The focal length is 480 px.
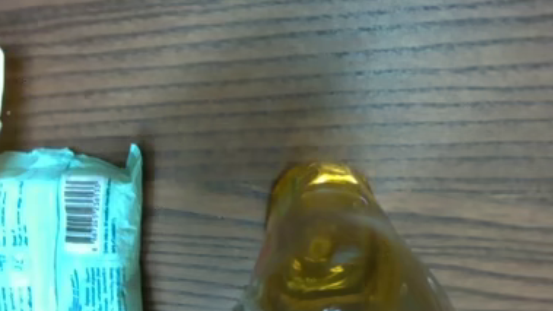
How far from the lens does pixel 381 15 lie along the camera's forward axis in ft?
0.626

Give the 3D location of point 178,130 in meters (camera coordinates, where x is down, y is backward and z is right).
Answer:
(-0.010, -0.201, -0.040)

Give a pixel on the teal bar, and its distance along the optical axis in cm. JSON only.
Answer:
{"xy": [57, 279], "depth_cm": 18.6}

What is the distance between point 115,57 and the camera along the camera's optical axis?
0.654 ft

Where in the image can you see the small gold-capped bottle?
[333,295]

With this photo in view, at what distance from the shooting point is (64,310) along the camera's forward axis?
18.7 centimetres

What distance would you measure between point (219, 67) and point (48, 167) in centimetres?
7.8

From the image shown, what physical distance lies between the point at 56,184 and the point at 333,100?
4.43 inches

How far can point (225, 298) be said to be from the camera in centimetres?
20.8

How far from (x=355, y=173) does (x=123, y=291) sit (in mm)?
104

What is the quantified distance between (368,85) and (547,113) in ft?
0.252

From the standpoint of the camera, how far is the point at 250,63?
7.72 inches

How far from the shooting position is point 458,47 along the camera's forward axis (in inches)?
7.48

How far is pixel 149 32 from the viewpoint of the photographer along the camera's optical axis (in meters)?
0.197

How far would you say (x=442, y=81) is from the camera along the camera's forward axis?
0.192 meters

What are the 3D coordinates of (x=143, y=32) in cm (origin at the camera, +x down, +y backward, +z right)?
(-4.9, -19.7, -5.3)

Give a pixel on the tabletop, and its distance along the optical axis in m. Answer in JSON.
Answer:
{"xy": [552, 88], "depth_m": 0.189}
